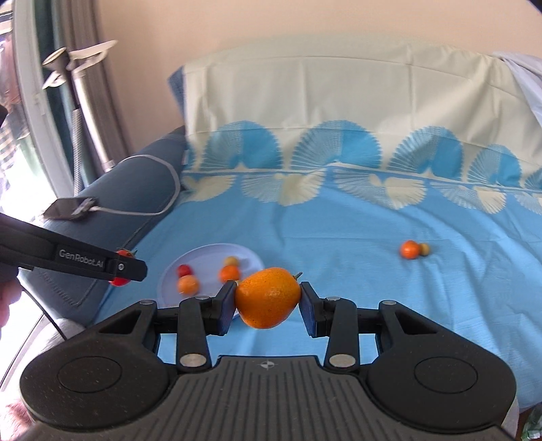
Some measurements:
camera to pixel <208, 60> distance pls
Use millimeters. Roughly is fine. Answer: 662 millimetres
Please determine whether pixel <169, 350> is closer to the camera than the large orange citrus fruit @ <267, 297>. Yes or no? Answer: no
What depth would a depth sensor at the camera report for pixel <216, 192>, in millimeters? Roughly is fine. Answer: 734 millimetres
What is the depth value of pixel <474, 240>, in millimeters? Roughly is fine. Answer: 424 millimetres
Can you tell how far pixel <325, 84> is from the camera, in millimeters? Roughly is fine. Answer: 619 millimetres
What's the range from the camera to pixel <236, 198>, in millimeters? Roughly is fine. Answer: 688 millimetres
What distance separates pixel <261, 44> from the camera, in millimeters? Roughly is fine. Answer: 608 millimetres
